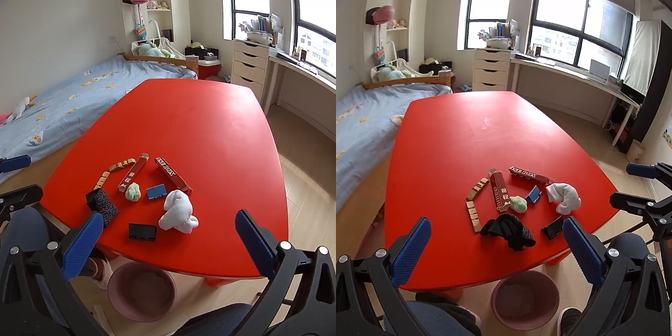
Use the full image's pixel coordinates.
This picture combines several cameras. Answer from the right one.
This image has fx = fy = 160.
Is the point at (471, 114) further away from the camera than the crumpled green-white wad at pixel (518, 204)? yep
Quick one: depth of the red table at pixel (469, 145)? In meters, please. The z-distance from the camera to the red table at pixel (469, 145) is 0.386 m.
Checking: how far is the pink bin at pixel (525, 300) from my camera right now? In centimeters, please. In this image, the depth of the pink bin at pixel (525, 300) is roughly 46.2 cm.
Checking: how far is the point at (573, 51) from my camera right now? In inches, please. The camera sees the point at (573, 51) at a depth of 60.4 in.
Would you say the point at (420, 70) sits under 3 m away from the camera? yep
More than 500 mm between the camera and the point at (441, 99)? yep
